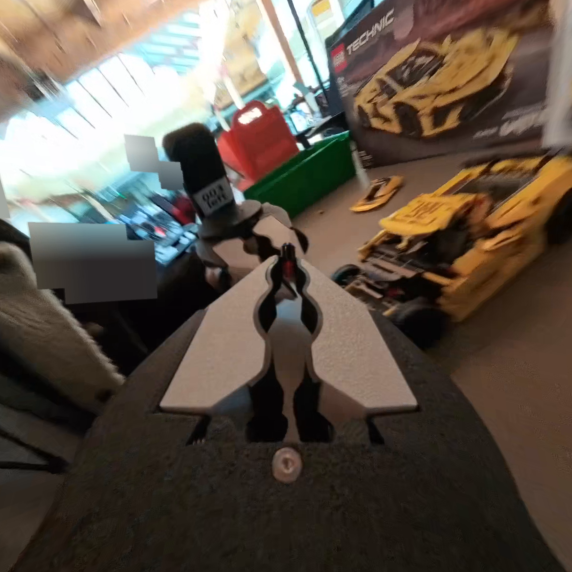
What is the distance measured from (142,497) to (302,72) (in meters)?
6.343

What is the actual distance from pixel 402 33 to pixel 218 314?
1.907ft

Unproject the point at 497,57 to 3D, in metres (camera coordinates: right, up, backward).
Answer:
(0.292, 0.315, -0.349)

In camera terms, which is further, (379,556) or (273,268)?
(273,268)

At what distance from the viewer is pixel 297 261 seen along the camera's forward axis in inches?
5.17

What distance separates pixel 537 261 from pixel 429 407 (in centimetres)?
24.3

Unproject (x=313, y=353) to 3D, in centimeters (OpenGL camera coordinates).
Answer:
(0.9, -2.1, -7.8)

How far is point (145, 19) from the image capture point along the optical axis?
13.203ft

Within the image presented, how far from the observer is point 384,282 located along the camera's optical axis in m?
0.243

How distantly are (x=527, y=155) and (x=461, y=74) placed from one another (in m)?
0.250

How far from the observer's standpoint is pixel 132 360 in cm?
32.8

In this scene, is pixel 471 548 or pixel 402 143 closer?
pixel 471 548

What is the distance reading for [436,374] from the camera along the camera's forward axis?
0.230 feet

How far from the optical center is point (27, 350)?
0.780 ft

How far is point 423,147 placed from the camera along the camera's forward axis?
507mm

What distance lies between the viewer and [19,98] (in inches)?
146.27

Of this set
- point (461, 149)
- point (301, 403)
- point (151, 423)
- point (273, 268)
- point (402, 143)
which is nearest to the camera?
point (151, 423)

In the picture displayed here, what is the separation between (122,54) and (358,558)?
249.99 inches

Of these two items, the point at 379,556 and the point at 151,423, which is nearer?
the point at 379,556

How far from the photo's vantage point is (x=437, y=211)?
0.220m

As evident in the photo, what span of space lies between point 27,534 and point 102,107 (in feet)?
20.240

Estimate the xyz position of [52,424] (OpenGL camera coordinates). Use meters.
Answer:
(-0.227, -0.136, -0.258)

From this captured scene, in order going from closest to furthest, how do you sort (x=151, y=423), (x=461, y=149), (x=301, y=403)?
1. (x=151, y=423)
2. (x=301, y=403)
3. (x=461, y=149)
